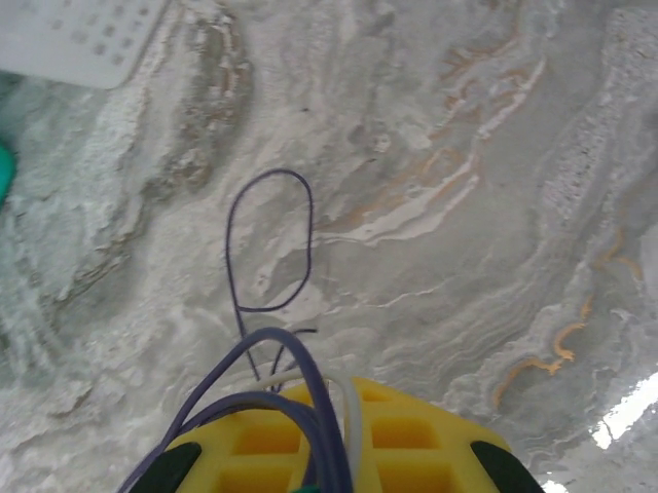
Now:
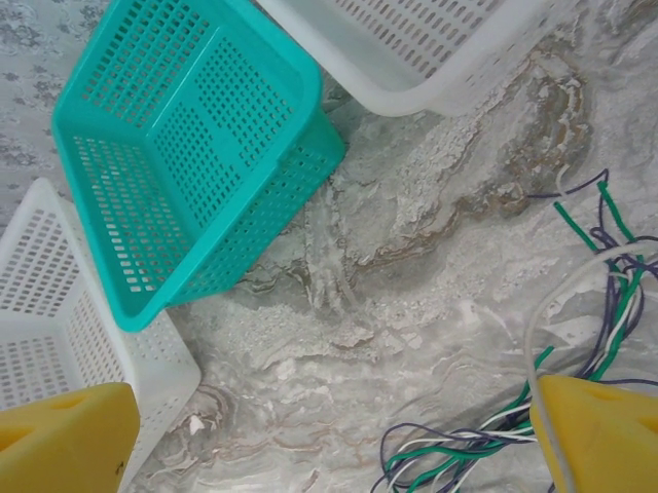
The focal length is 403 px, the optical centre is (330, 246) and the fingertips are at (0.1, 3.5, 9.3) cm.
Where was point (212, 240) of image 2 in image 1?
out of view
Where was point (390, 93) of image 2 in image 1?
out of view
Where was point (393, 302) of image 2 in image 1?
[103, 335]
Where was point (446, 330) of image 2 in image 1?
[164, 350]
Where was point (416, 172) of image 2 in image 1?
[96, 166]
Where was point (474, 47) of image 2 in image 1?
out of view
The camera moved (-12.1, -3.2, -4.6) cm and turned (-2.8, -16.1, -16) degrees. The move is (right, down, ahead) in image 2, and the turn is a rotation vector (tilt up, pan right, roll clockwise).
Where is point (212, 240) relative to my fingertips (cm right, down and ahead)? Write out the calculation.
In image 1: out of view, so can't triangulate
Depth by eye ~ 28.6 cm
Right of the camera = (x - centre x) * depth / focal length = (212 - 330) * 28.6 / 403 = -8.4 cm
Down from the camera = (y - centre y) * depth / focal length = (240 - 246) * 28.6 / 403 = -0.4 cm
From the fingertips = (right, down, depth) - fingertips = (-8.4, -0.4, 28.6) - (0.1, 3.5, 9.3) = (-8.5, -3.9, 19.3) cm
Between the fingers? no
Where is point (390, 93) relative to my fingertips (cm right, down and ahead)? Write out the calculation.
In image 1: out of view, so can't triangulate
Depth by eye ~ 22.3 cm
Right of the camera = (x - centre x) * depth / focal length = (390 - 330) * 22.3 / 403 = 3.3 cm
Down from the camera = (y - centre y) * depth / focal length = (93 - 246) * 22.3 / 403 = -8.5 cm
From the fingertips = (right, down, depth) - fingertips = (3.3, -8.5, 22.3) - (0.1, 3.5, 9.3) = (3.2, -12.0, 13.0) cm
Between the fingers? no
